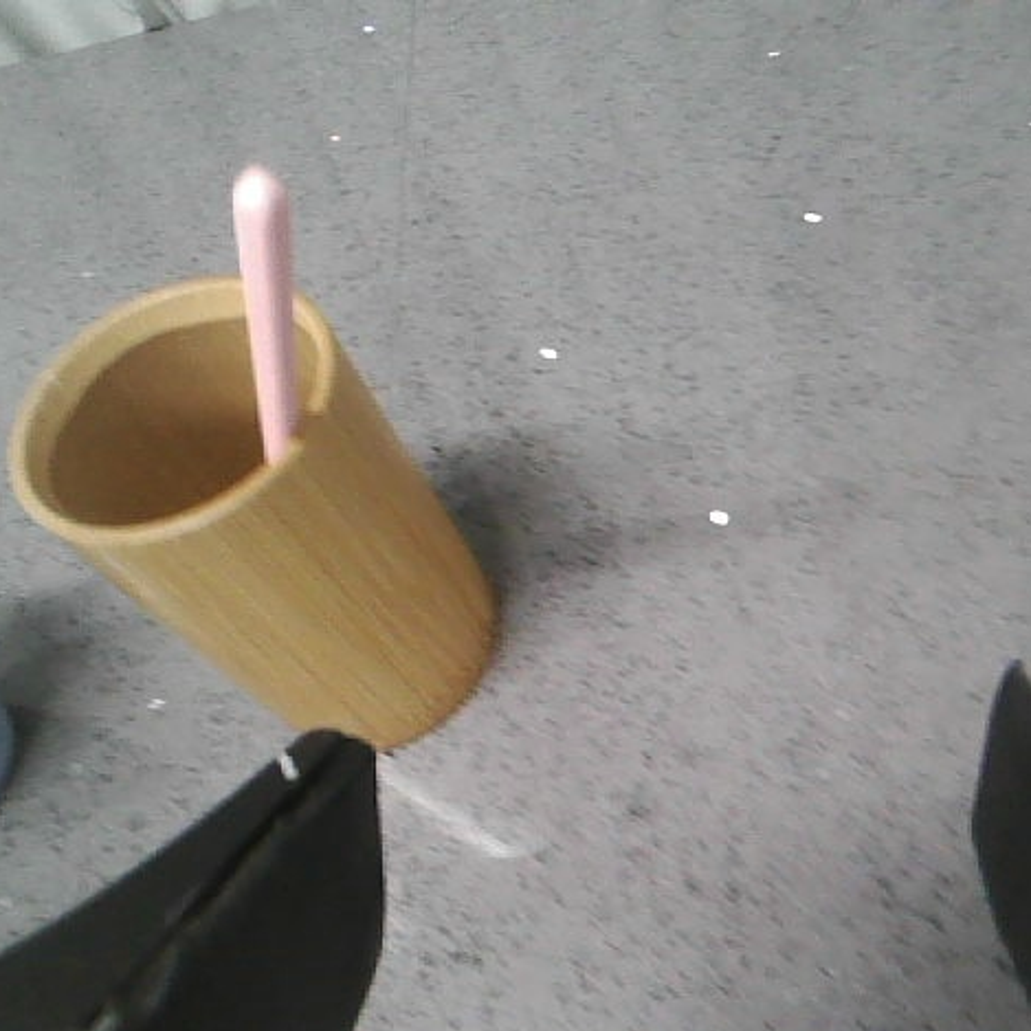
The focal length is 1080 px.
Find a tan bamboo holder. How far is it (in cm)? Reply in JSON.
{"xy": [317, 572], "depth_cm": 27.0}
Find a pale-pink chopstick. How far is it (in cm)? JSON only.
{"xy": [258, 196], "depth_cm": 18.5}
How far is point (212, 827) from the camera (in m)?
0.091
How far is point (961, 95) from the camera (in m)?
0.463
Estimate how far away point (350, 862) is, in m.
0.106
